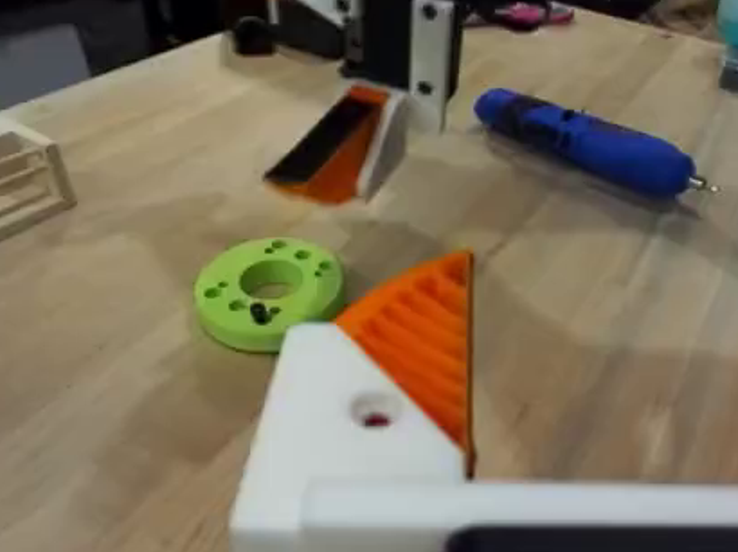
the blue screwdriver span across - 4.4 cm
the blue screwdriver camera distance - 53.5 cm
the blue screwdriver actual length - 22.8 cm
